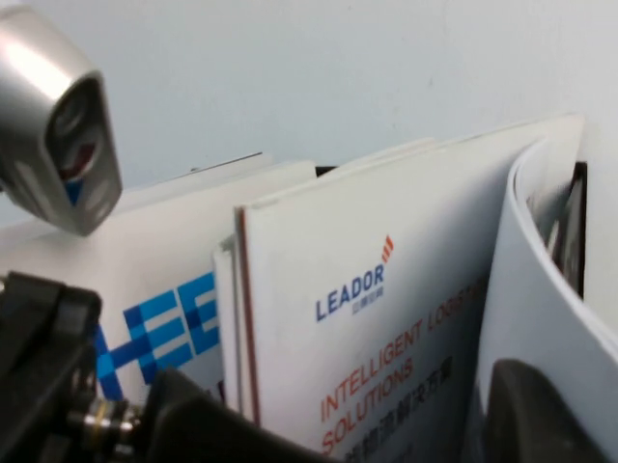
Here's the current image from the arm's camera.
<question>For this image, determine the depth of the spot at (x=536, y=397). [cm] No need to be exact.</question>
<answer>Looks like 9 centimeters.</answer>
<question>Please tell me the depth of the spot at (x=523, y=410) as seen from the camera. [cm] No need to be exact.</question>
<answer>9 centimeters, roughly.</answer>
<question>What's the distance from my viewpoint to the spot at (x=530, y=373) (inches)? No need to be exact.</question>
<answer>4 inches.</answer>
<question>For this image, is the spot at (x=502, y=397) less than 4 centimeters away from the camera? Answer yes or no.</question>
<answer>no</answer>
